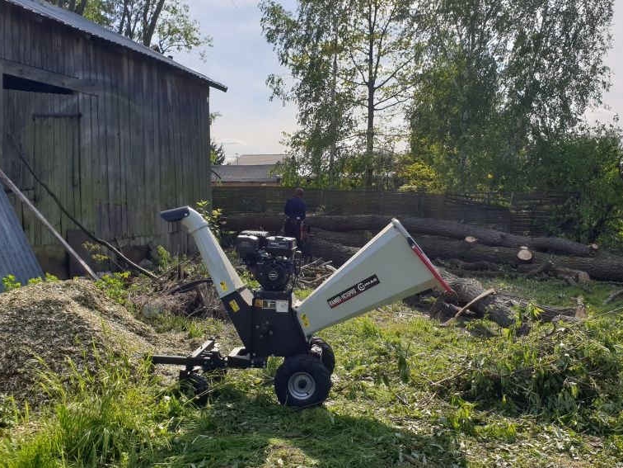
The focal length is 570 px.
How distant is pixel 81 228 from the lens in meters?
9.47

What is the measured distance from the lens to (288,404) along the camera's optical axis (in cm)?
467

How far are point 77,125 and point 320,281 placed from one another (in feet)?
17.3

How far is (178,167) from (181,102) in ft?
4.92

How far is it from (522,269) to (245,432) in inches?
413

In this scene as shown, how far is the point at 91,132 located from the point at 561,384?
8.93 m

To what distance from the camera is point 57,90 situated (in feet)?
32.7

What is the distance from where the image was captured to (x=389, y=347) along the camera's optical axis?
21.4ft

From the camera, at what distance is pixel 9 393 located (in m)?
4.51

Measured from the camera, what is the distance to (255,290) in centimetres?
491

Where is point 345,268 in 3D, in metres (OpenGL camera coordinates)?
(0.28, -0.28, -4.60)

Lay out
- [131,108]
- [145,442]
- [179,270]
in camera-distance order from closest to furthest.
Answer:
[145,442]
[179,270]
[131,108]

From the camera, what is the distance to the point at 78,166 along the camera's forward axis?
10.3 metres

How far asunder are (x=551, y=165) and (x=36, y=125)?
49.7 feet

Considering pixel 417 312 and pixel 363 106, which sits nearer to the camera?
pixel 417 312

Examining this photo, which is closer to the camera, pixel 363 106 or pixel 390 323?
pixel 390 323

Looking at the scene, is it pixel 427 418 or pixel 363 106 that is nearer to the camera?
pixel 427 418

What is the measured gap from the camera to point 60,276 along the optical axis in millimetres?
9787

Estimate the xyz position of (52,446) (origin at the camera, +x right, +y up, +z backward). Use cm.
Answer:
(-153, -126, -342)

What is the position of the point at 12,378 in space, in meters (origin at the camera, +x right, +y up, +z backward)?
(-2.37, -1.15, -4.60)

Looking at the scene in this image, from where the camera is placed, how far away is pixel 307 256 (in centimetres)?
1380

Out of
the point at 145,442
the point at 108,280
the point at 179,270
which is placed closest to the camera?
the point at 145,442

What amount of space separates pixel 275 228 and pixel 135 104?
574 centimetres
